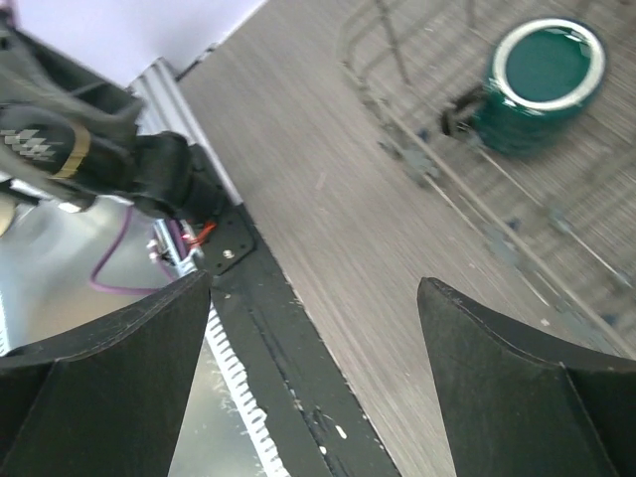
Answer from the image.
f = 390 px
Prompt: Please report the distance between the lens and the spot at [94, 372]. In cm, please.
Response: I'd estimate 7.4cm.

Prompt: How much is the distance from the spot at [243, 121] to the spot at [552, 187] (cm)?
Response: Roughly 39.2cm.

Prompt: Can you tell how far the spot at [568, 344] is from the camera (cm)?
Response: 8.2cm.

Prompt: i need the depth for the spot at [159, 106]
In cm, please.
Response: About 62.4cm from the camera.

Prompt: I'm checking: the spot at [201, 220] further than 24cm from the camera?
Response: Yes

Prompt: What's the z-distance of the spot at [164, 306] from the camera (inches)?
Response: The camera is 4.2in from the spot at [164, 306].

